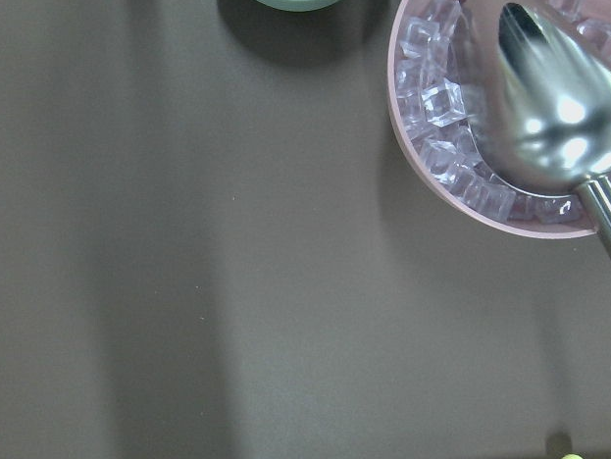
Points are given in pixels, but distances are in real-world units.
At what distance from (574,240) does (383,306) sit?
0.543ft

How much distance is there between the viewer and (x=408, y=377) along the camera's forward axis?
0.366 m

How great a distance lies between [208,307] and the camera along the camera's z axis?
36.1 centimetres

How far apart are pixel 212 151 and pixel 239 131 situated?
2.7 centimetres

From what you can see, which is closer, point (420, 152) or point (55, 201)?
point (420, 152)

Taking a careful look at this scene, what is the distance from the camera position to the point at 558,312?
0.371 meters

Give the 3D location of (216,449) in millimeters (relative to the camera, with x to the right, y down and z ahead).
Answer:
(-71, 176, 361)

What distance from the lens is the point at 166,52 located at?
35.9 cm

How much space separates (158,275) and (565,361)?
1.108 feet

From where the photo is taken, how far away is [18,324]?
35.6 centimetres

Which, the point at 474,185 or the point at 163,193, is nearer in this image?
the point at 474,185

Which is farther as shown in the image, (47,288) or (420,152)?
(47,288)

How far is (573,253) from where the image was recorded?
0.371 metres

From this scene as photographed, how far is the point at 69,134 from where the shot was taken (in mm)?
356

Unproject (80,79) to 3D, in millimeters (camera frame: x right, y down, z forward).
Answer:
(-177, -118, 356)

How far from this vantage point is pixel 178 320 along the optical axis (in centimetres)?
36.0

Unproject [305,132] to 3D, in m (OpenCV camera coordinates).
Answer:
(0.000, -0.077, 0.363)

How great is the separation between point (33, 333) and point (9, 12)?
0.834 feet

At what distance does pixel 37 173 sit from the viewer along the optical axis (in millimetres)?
356

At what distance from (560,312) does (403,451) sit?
171 millimetres

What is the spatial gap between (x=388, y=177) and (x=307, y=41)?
12.6 cm
